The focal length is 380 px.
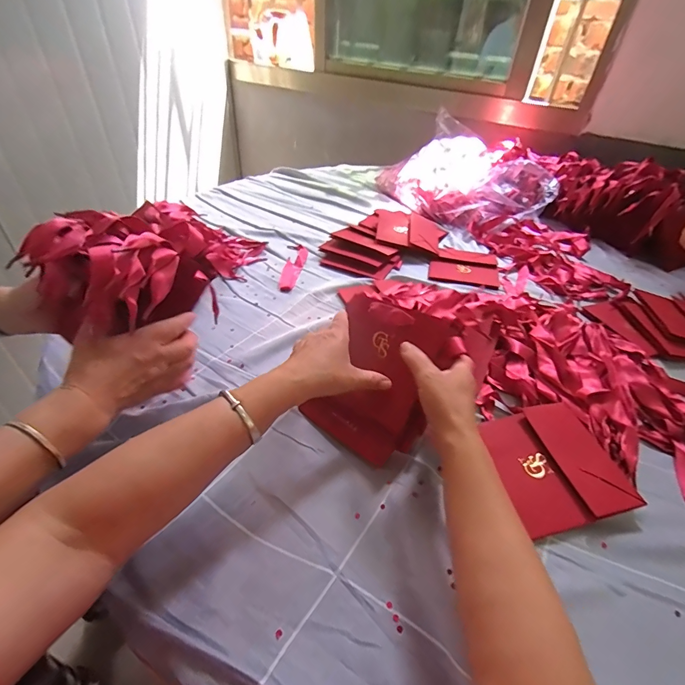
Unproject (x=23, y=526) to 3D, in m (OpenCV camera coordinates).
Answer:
(-0.215, 0.125, 0.256)

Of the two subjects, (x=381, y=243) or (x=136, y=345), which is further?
(x=381, y=243)

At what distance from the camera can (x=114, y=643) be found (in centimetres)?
95.7

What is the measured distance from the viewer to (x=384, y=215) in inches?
36.95

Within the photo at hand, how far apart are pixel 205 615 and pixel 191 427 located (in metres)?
0.164

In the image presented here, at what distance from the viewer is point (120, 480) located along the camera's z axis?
287mm

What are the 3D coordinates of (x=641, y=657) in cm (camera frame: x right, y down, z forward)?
(25.8, 27.2, 32.7)

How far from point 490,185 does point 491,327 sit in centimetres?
64.7

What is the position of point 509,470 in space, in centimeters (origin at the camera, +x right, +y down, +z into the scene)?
(19.5, 15.0, 44.3)

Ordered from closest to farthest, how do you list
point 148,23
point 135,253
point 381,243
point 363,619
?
point 363,619 → point 135,253 → point 381,243 → point 148,23

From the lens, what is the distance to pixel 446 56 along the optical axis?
1.474 meters

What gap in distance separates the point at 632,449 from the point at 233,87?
204.5 centimetres

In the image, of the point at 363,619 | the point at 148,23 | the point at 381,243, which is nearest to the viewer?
the point at 363,619

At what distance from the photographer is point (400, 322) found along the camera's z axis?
1.480ft

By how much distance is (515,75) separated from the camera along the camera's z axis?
1189 millimetres

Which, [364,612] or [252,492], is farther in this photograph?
[252,492]

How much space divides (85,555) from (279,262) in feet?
2.044

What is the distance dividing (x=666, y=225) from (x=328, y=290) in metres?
0.815

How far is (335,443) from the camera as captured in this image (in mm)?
470

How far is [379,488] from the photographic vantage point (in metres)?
0.429

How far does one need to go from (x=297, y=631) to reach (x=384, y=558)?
0.329ft

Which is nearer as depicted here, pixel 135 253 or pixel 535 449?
pixel 135 253

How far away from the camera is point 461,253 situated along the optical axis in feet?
2.822
